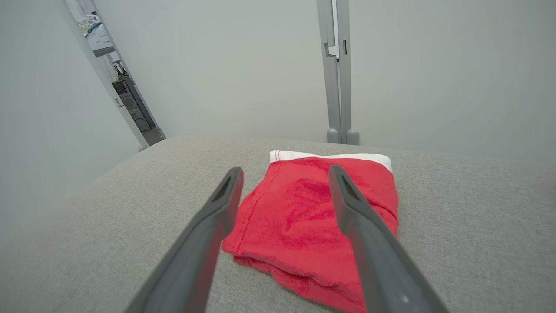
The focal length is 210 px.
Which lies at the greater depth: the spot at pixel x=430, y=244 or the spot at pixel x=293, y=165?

Seen from the camera, of the spot at pixel x=430, y=244 and the spot at pixel x=293, y=165 the further one is the spot at pixel x=293, y=165.

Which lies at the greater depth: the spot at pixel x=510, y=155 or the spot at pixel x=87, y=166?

Seen from the camera, of the spot at pixel x=510, y=155 and the spot at pixel x=87, y=166 the further one is the spot at pixel x=87, y=166.

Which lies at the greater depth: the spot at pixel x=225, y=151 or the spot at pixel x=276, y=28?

Seen from the camera, of the spot at pixel x=225, y=151 and the spot at pixel x=276, y=28 the further one is the spot at pixel x=276, y=28.

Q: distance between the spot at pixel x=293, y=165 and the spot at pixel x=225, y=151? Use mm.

The straight-line distance between the spot at pixel x=293, y=165 and the spot at pixel x=225, y=151 is 223 mm.

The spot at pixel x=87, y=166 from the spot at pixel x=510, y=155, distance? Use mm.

Straight-line distance, the spot at pixel x=87, y=166 to the spot at pixel x=510, y=155: 1386 mm.

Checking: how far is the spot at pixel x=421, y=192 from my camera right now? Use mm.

The spot at pixel x=421, y=192 appears at a camera distance of 260 mm.

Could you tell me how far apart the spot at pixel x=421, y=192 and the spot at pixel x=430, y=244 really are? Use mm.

A string stretched from the spot at pixel x=421, y=192 to the spot at pixel x=430, y=244 would measure 77 mm.

